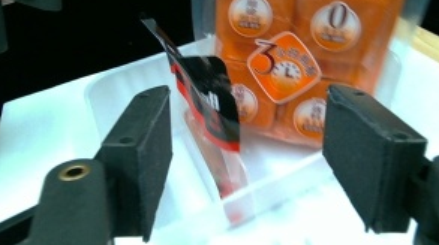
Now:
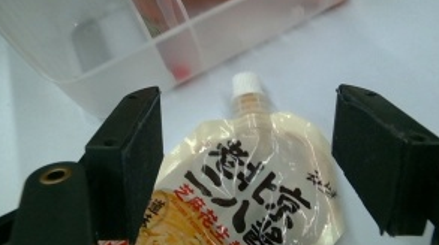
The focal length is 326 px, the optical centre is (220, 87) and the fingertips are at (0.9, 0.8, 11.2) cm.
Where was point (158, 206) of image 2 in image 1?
out of view
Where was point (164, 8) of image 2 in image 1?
[230, 169]
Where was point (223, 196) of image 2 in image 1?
out of view
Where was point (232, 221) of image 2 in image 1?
out of view
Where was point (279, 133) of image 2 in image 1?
out of view
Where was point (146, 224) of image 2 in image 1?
out of view
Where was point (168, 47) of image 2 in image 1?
[232, 204]
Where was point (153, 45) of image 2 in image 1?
[221, 204]
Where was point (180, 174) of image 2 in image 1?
out of view
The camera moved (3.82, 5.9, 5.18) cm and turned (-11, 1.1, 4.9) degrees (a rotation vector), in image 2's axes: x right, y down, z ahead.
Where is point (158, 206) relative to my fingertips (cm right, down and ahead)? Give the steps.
Match in image 1: out of view, so can't triangulate
Depth: about 15.6 cm
Right of the camera = (x - centre x) * depth / focal length = (158 - 220) * 15.6 / 326 = -3.0 cm
Down from the camera = (y - centre y) * depth / focal length = (206 - 87) * 15.6 / 326 = 5.7 cm
Offset = (right, down, depth) - fingertips = (-3.0, 5.7, 15.6) - (0.9, 0.8, 11.2) = (-3.9, 4.9, 4.4) cm
Between the fingers? no
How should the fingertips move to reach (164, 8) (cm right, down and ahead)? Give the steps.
Match in image 1: (230, 169)
Lens distortion: small
Without the rotation = (230, 169) rotated by (11, -1.1, -4.9) degrees = (228, 104)
Parallax in y = 104 - 8 = 96 px
Pixels from centre = 104 - 87 = 17 px
Depth = (focal length * move down - pixels from centre * move ahead) / parallax = (326 * 5.9 - 17 * 5.18) / 96 = (1923.4 - 88.06) / 96 = 1835.34 / 96 = 19.1 cm
Right of the camera = (x - centre x) * depth / focal length = (164 - 220) * 19.1 / 326 = -3.3 cm
Down from the camera = (y - centre y) * depth / focal length = (8 - 87) * 19.1 / 326 = -4.6 cm
Offset = (right, down, depth) - fingertips = (-3.3, -4.6, 19.1) - (0.9, 0.8, 11.2) = (-4.2, -5.4, 7.9) cm
Between the fingers? no
